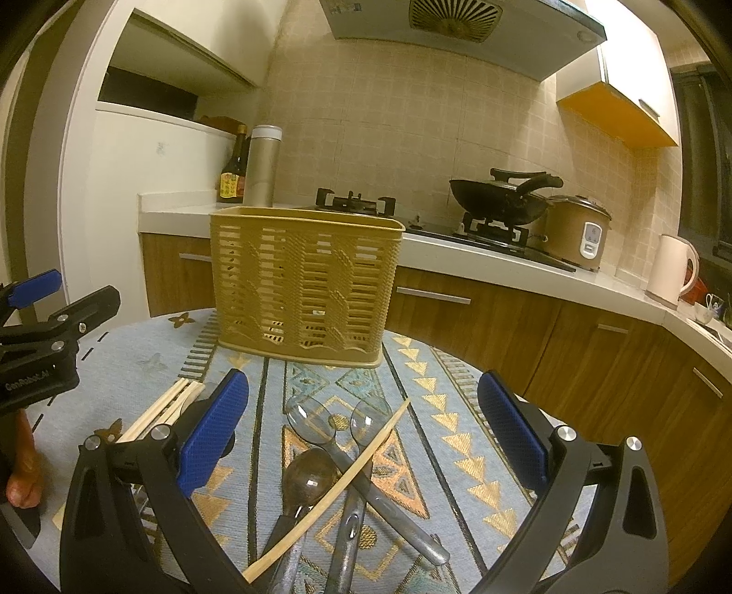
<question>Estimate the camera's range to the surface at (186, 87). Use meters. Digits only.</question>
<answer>0.748</answer>
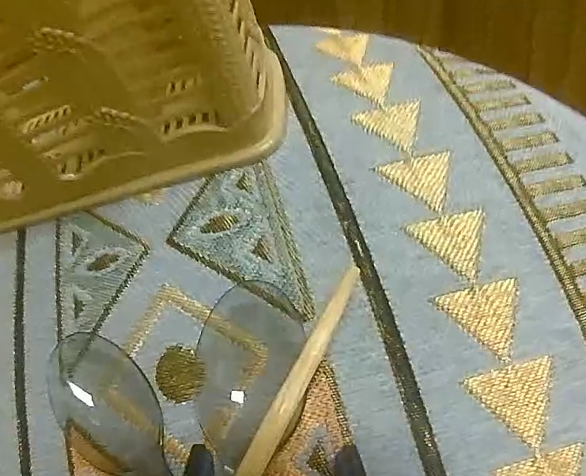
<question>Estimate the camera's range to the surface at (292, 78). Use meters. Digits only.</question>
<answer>0.207</answer>
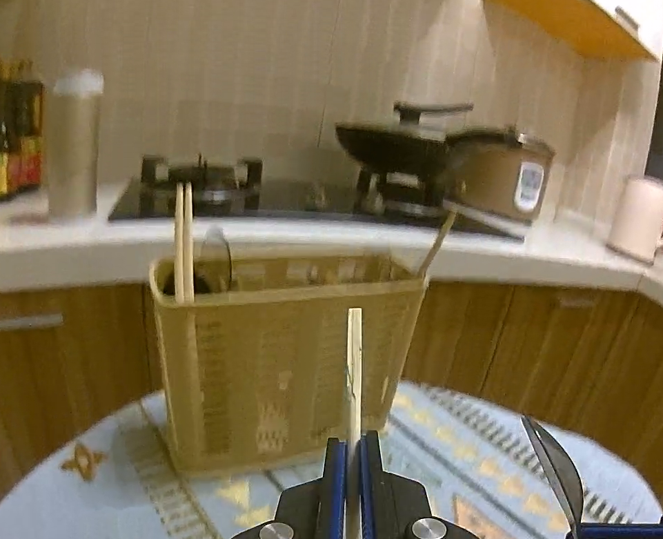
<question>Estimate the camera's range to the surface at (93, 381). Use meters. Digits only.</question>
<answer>0.476</answer>
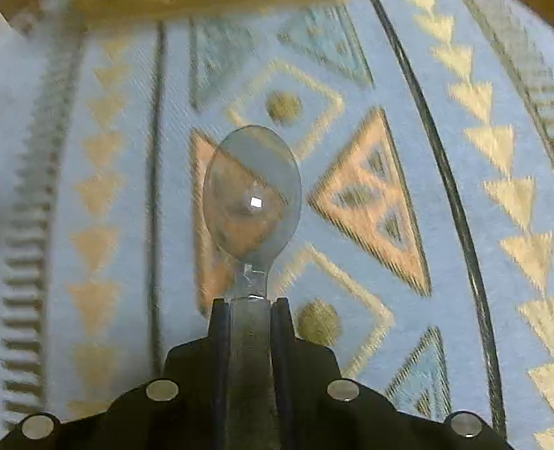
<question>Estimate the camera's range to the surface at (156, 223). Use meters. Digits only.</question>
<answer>0.171</answer>
